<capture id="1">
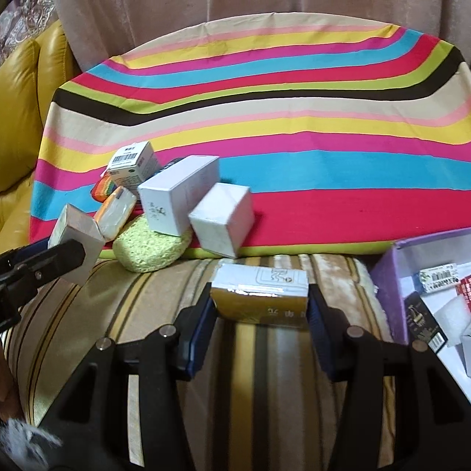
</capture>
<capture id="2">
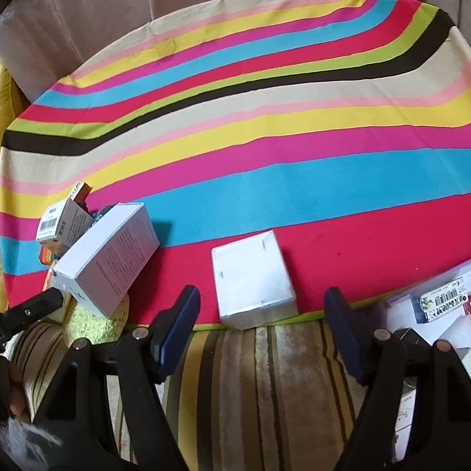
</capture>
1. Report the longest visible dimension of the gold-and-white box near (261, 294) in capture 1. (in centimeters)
4.4 cm.
